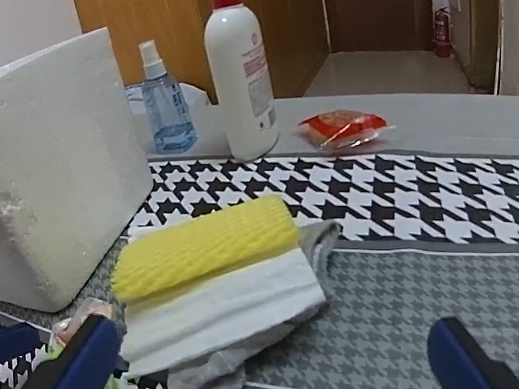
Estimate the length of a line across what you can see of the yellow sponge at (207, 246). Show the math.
Actual size ≈ 11.1 cm
Endpoints: (112, 278), (291, 218)
Size in pixels = √((291 − 112)² + (278 − 218)²) = 189 px
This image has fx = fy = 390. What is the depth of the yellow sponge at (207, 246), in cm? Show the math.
Depth = focal length × actual size / size in pixels = 390 × 11.1 / 189 = 22.9 cm
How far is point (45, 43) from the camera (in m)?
1.276
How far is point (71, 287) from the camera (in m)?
0.250
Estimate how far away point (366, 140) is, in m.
0.349
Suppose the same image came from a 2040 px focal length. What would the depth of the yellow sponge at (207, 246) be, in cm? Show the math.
Depth = focal length × actual size / size in pixels = 2040 × 11.1 / 189 = 119.8 cm
